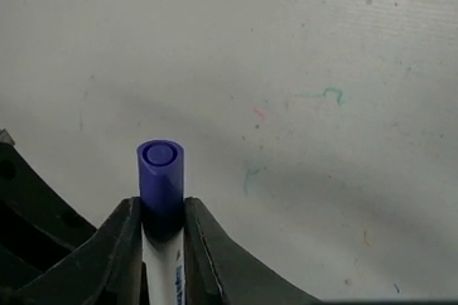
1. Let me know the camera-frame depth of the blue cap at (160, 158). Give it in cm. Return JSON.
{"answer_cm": 12.6}
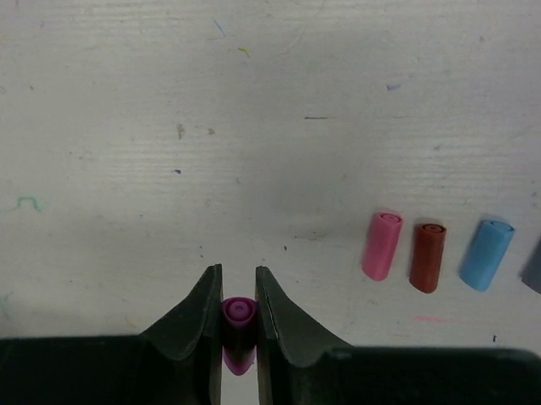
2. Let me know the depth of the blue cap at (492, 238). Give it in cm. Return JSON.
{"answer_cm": 15.9}
